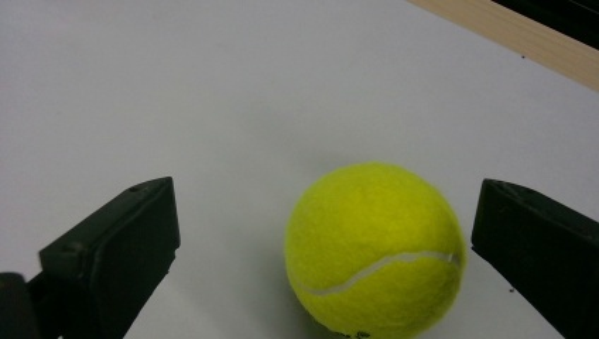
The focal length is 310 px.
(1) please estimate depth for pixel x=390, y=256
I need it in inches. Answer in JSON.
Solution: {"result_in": 3.6}
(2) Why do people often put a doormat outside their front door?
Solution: It lets people wipe dirt and water off their shoes before they come inside.
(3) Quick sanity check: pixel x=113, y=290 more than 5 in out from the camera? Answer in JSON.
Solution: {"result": false}
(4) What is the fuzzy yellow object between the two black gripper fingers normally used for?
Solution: Playing tennis
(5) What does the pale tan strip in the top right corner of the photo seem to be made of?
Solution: Wood
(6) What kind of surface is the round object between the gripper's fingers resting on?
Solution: It is resting on a plain, flat, white or light grey surface.
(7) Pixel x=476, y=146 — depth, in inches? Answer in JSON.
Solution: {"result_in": 7.3}
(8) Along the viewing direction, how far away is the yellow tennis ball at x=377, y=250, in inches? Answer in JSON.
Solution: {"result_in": 3.6}
